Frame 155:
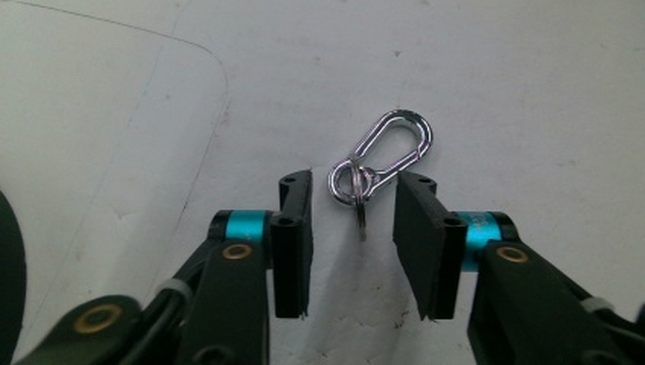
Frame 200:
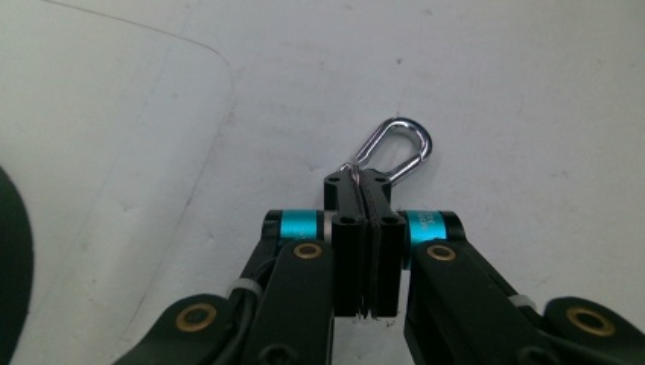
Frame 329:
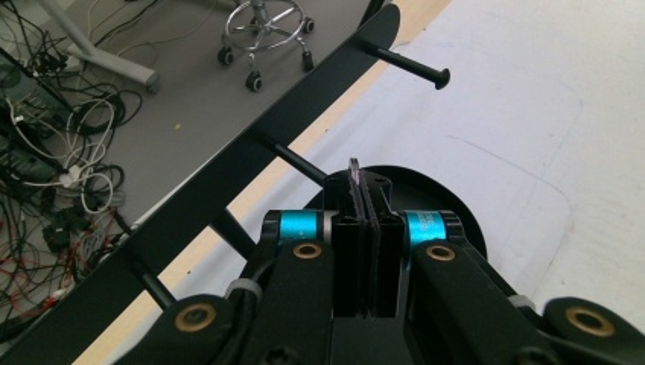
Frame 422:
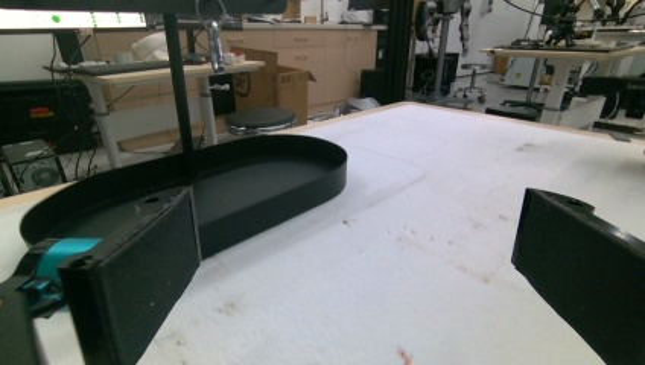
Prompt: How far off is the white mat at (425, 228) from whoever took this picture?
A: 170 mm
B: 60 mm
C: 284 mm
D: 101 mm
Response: C

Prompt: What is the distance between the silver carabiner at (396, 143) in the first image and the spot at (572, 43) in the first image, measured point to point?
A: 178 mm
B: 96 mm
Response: B

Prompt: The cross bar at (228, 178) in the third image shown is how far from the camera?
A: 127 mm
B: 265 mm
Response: A

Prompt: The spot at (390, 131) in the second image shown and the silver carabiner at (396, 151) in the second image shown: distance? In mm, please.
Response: 9 mm.

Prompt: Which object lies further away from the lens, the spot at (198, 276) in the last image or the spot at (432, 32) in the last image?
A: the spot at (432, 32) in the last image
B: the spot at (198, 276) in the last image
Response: A

